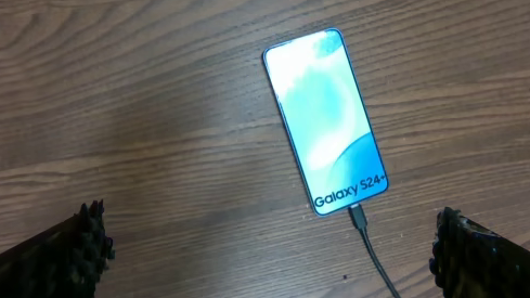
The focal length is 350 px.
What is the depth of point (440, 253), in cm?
9.4
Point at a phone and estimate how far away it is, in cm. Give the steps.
Pixel: (307, 62)
Opposite edges: (299, 38), (352, 203)
Span in the image = √((352 - 299)² + (203 - 38)²) = 173 px
Actual span ≈ 15.7 cm
Distance from the camera = focal length × actual span / span in the image = 350 × 15.7 / 173 = 31.8 cm
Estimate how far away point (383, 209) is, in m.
0.333
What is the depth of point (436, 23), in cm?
34.8
